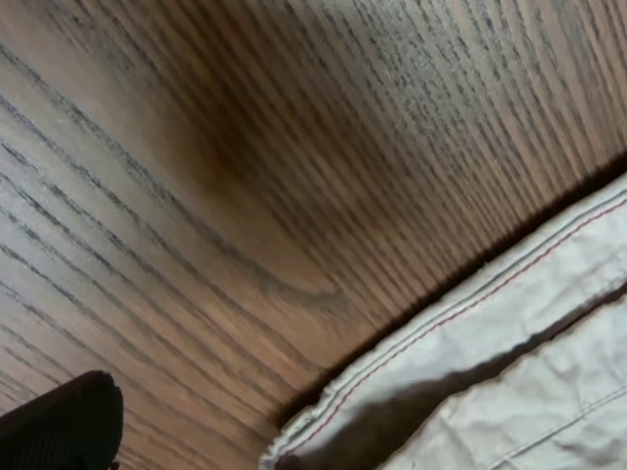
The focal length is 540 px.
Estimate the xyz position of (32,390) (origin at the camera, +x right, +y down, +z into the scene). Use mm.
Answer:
(-74, 41, 155)

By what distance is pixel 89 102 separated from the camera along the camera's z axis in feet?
0.392

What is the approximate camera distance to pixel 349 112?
0.127 meters

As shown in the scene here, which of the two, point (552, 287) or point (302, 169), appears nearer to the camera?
point (302, 169)

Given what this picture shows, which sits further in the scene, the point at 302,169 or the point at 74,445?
the point at 302,169

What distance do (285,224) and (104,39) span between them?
5.7 centimetres

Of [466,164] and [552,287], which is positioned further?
[552,287]

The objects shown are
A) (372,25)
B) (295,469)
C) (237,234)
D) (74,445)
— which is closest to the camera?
(74,445)

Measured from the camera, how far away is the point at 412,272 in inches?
5.99

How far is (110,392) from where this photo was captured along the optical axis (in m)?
0.099

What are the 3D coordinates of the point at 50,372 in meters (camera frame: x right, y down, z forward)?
(-0.069, 0.036, 0.154)

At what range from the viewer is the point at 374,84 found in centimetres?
12.4

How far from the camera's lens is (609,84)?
0.130 metres

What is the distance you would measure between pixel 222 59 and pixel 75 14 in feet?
0.094

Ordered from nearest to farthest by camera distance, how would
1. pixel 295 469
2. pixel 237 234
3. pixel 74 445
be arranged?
pixel 74 445, pixel 237 234, pixel 295 469

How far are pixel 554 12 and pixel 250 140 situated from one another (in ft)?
0.255

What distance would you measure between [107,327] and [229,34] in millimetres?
82

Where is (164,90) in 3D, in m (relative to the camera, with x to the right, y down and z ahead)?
(-0.032, -0.031, 0.120)

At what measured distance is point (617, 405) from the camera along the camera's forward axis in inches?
7.08

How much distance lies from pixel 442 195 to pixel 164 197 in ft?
0.228

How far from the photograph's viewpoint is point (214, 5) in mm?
112

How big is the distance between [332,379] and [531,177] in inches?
3.32

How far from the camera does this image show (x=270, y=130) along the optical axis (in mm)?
127
